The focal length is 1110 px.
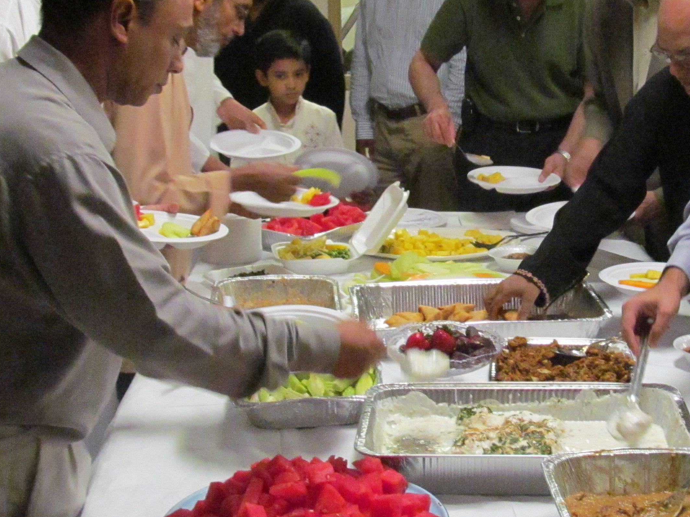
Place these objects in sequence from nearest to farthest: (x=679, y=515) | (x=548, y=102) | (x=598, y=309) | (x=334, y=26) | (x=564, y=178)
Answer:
(x=679, y=515), (x=598, y=309), (x=564, y=178), (x=548, y=102), (x=334, y=26)

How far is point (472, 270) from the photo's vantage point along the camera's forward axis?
9.16ft

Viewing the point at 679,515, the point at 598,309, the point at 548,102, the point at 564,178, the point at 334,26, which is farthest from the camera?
the point at 334,26

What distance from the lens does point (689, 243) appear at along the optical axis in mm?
2208

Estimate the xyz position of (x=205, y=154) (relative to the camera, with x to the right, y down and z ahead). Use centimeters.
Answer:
(-40, -30, 329)

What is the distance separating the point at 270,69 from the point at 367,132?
1.33 meters

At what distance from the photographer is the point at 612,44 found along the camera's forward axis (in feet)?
11.6

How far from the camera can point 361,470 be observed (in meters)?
1.59

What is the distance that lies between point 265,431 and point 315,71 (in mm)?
3416

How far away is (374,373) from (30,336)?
627mm

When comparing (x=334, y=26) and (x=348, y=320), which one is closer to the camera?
(x=348, y=320)

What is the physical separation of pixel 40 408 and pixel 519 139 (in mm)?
2787

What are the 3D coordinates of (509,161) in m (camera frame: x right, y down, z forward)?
(0.63, -0.37, 4.22)

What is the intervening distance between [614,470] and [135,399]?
3.11 feet

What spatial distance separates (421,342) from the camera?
213 centimetres

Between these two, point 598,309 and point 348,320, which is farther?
point 598,309

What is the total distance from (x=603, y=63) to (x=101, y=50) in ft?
7.49

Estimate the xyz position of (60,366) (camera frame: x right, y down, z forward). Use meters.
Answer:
(-0.42, 0.16, 1.70)

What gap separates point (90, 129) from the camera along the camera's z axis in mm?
1599

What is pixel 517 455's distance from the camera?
160cm

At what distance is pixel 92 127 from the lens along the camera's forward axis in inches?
64.9

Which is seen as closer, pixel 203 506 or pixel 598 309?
pixel 203 506

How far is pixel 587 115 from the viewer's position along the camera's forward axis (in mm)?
3713
